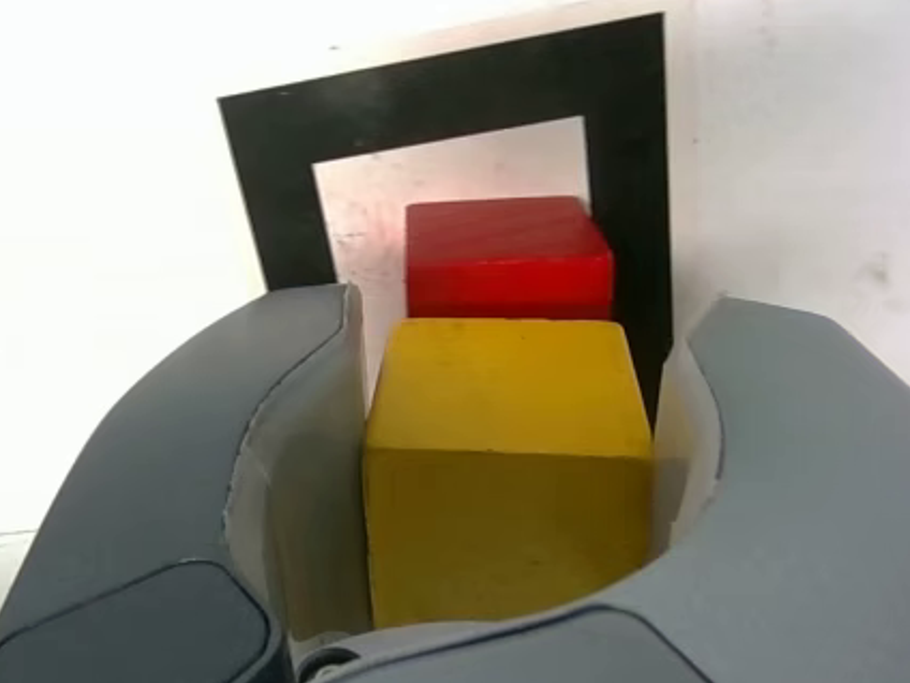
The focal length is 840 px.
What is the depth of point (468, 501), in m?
0.118
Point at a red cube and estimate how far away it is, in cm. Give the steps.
Pixel: (507, 256)
Edges: (404, 257), (612, 257)
Size in the image = 612 − 404 = 208 px
Actual size ≈ 4.0 cm
Depth = focal length × actual size ÷ size in the image = 840 × 4.0 ÷ 208 = 16.2 cm
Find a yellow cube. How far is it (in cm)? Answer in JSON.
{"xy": [507, 467], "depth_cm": 11.5}
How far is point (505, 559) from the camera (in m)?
0.121
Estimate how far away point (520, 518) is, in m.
0.118
